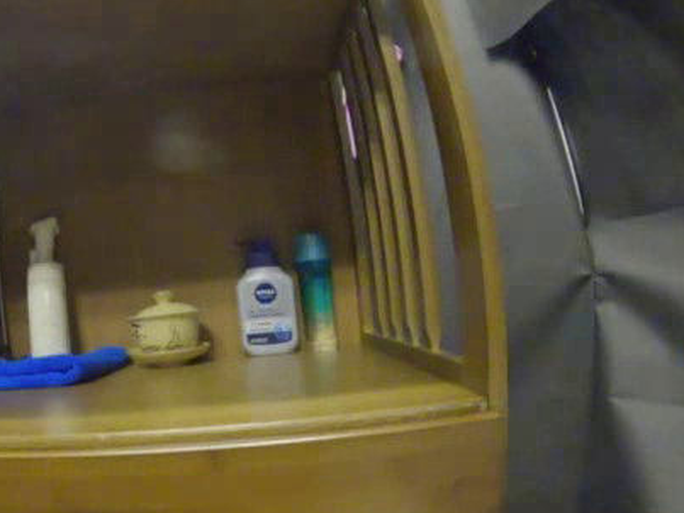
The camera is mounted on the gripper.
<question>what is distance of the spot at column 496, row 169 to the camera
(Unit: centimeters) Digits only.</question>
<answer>95.1</answer>
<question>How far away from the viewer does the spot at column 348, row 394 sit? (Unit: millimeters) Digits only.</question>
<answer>331</answer>
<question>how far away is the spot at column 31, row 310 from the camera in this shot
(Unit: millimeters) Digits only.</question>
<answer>534</answer>
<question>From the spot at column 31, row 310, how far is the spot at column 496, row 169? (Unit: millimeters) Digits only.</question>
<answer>789</answer>
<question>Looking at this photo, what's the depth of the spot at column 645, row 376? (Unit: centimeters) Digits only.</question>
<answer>78.0</answer>
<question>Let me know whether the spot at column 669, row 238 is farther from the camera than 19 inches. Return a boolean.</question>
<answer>true</answer>
